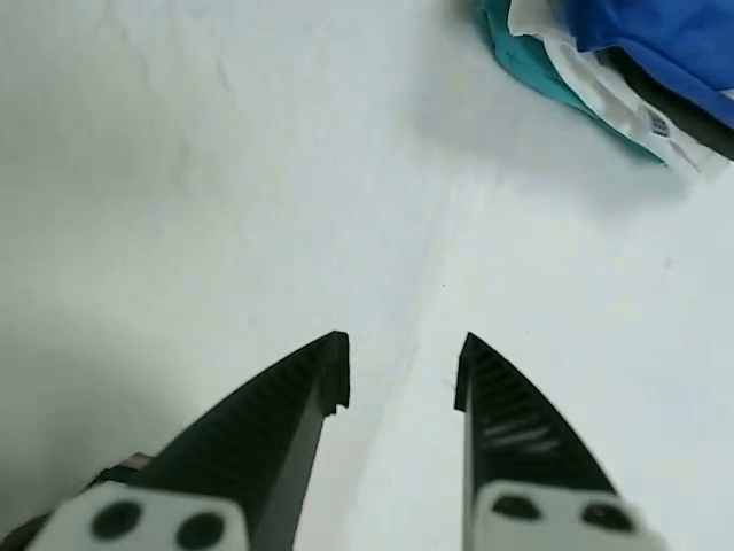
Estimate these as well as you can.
The spot at [701, 77] is how far from the camera? Report lengths in millimeters. Number only. 208
Guess how far the spot at [584, 530] is from the lens. Report lengths in millimeters. Number only. 72
Please tell me the depth of the spot at [536, 138] as seen from the camera. Report lengths in millimeters. Number only. 283
